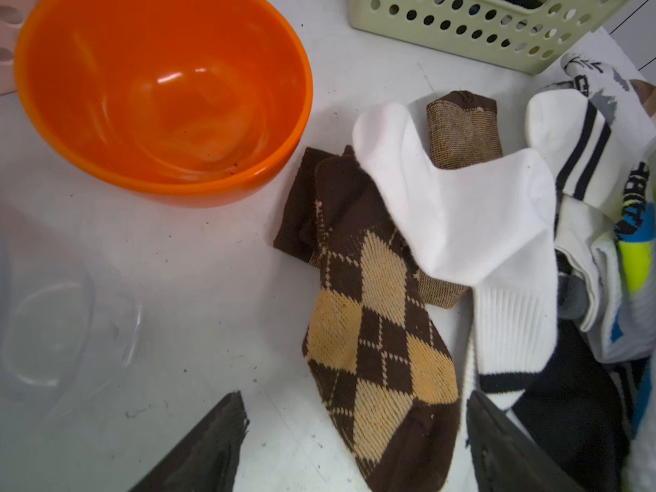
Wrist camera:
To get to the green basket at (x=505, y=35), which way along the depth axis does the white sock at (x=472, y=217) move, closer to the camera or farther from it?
farther
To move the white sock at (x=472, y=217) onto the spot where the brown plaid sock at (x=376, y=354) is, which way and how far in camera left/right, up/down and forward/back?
left 2.1 inches, then down 2.5 inches, then back 0.5 inches
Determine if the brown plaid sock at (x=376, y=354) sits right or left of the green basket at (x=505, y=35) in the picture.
left
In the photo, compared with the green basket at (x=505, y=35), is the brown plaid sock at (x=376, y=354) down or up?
down
